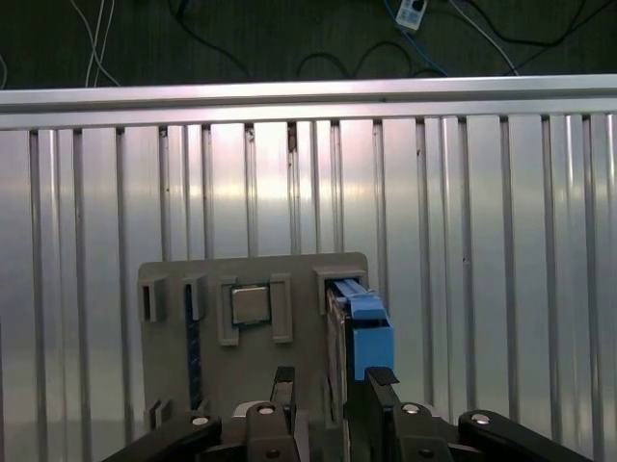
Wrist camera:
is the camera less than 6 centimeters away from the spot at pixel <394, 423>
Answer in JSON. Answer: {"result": false}
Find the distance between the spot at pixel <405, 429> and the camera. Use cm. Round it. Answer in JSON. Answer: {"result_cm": 10}
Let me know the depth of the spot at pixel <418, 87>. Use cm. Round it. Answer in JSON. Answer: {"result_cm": 35}
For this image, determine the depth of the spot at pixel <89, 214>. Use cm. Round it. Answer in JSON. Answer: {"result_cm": 35}
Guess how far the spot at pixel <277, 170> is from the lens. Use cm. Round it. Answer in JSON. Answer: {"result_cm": 35}
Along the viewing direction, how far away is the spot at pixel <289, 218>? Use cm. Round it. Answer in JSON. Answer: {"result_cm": 35}
